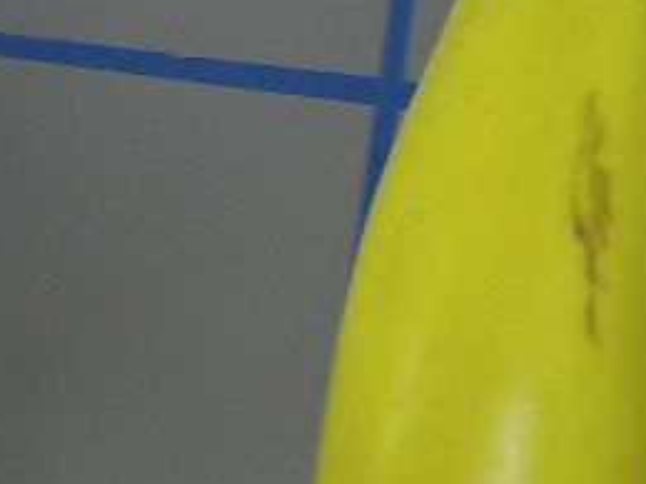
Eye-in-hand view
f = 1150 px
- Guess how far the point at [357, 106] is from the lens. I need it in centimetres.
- ~42.4 cm.
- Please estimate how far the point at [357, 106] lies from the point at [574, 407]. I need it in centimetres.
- ~31.3 cm.
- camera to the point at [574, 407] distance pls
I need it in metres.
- ~0.119 m.
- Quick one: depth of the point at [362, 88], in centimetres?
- ~42.2 cm.
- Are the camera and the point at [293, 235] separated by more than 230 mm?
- Yes.
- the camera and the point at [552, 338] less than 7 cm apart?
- No.
